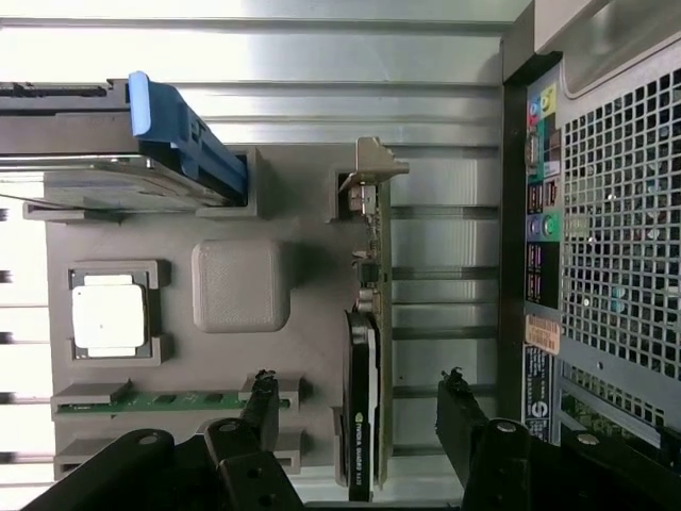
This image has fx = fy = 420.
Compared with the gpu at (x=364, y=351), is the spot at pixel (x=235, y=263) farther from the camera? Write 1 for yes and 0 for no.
0
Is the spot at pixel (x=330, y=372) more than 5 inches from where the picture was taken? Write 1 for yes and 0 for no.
1
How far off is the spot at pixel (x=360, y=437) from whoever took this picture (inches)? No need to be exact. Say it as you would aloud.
Eight inches.
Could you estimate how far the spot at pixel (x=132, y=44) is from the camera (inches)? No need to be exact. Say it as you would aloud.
Ten inches.
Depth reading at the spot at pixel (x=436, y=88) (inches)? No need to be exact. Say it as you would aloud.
Eleven inches.
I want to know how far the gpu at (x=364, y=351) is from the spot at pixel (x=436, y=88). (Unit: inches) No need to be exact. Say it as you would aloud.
Seven inches.
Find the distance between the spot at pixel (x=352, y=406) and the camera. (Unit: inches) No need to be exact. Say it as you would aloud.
Eight inches.
